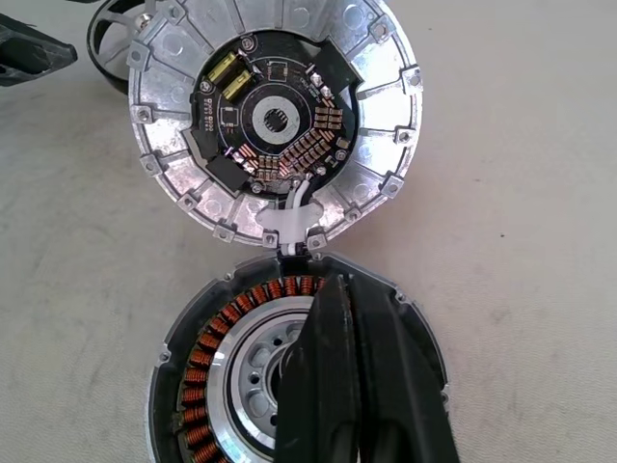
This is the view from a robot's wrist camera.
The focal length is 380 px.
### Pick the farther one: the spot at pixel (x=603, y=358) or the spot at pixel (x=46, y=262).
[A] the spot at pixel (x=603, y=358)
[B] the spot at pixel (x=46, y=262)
[B]

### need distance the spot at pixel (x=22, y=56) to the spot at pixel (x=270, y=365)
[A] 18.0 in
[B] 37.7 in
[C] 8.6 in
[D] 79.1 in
[C]

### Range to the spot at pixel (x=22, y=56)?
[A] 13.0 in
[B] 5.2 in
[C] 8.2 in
[C]

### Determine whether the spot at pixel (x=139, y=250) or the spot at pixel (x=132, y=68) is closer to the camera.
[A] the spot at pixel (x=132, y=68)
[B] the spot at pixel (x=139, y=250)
[A]

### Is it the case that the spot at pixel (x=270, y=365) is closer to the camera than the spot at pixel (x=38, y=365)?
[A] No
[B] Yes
[B]

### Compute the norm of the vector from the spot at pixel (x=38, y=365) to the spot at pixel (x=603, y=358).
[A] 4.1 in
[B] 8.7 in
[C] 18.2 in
[B]

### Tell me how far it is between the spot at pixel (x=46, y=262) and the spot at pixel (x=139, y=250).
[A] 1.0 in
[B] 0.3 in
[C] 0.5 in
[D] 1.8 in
[D]

